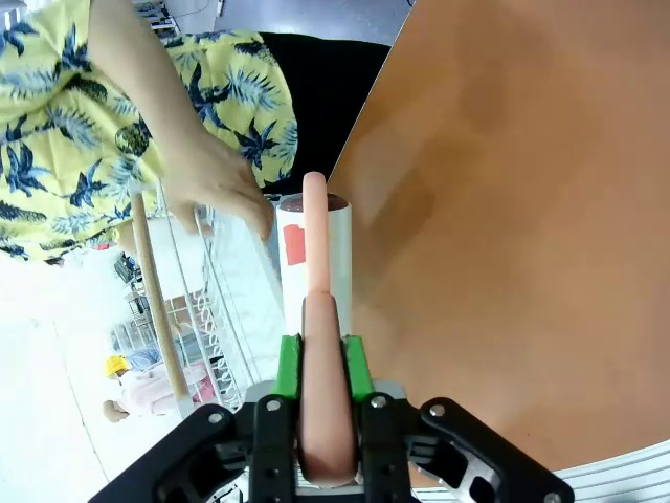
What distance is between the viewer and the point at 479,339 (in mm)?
479

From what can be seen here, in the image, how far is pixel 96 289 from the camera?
4.76 meters

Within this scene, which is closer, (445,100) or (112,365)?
(445,100)

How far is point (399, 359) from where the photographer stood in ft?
2.16

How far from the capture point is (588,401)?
0.35 m

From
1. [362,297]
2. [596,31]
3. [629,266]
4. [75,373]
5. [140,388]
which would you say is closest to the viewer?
[596,31]

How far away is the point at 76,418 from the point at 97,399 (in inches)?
17.51

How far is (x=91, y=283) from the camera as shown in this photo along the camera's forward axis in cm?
468.1

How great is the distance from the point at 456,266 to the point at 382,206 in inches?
6.09

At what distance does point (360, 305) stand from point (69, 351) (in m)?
5.55

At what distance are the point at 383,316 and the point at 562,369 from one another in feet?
1.12

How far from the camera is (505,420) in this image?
0.47 metres

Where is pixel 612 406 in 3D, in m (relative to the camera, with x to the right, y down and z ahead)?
(0.309, 0.164, 0.319)

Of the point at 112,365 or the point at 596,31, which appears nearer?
the point at 596,31

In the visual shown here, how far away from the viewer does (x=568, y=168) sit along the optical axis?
31.2cm

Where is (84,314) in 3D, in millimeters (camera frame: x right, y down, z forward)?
(-3809, 852, 4816)

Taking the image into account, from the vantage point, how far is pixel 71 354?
4.43 meters
